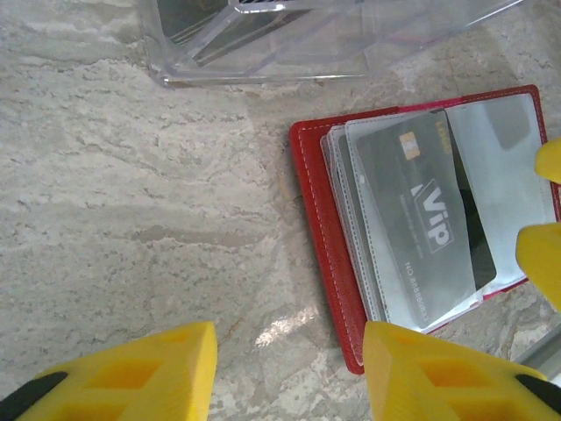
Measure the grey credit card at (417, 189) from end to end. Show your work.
Physical span ≈ 8.6 cm
Edges: (399, 123), (451, 308)
Span in pixels = √((451 - 399)² + (308 - 123)²) = 192 px
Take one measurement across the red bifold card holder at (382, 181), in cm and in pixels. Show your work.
Physical span ≈ 9.8 cm
Edges: (411, 106), (458, 315)
Span in pixels = √((458 - 411)² + (315 - 106)²) = 214 px
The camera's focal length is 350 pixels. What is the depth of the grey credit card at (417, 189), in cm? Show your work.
Depth = focal length × physical span / span in pixels = 350 × 8.6 / 192 = 15.7 cm
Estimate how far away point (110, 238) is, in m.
0.114
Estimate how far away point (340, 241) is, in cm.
14.0
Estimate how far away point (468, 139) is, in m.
0.165
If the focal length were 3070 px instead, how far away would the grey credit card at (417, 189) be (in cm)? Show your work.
Depth = focal length × physical span / span in pixels = 3070 × 8.6 / 192 = 137.5 cm
